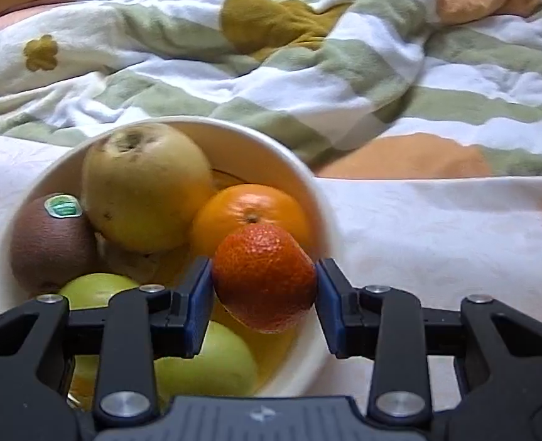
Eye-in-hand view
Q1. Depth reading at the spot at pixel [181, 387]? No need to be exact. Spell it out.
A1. One hundred eighty millimetres.

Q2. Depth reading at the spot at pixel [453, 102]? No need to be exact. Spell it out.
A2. Five hundred forty-four millimetres.

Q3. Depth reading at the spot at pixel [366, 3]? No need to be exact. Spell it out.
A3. Five hundred sixty-nine millimetres.

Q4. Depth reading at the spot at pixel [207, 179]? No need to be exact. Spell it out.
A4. Two hundred forty-four millimetres.

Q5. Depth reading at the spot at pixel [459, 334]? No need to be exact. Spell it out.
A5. Ninety millimetres.

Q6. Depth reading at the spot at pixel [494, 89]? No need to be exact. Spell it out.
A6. Five hundred sixty millimetres.

